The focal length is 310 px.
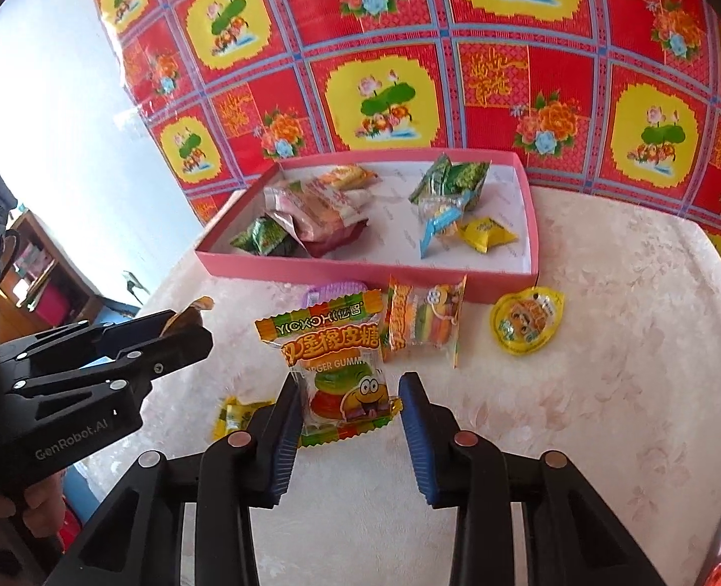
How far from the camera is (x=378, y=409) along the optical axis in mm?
107

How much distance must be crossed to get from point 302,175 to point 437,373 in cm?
29.2

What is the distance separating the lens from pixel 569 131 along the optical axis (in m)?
0.217

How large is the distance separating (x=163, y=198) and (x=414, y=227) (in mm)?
495

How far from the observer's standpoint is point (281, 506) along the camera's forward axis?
0.435 ft

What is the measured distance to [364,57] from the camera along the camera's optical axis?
0.233 meters

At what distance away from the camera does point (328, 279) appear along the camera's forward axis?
0.221 meters

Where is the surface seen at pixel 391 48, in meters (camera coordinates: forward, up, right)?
(0.219, 0.228, 0.030)

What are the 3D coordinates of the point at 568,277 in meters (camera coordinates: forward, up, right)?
(0.190, 0.012, 0.154)

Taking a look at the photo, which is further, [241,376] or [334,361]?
[241,376]

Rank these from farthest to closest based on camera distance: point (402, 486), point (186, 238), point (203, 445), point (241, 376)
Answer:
point (186, 238) > point (241, 376) > point (203, 445) > point (402, 486)

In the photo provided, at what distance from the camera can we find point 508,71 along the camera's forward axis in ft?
0.657

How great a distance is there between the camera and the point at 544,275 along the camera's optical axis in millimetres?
197

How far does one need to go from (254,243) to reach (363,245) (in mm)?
93

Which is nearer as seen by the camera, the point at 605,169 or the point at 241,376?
the point at 241,376

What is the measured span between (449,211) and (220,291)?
20.4cm

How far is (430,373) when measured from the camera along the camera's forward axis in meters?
0.169

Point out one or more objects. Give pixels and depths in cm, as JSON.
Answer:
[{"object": "yellow sweet", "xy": [240, 413], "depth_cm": 15.5}, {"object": "gummy pack", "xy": [336, 365], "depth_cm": 11.4}, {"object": "round yellow pouch", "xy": [527, 321], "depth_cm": 15.7}]
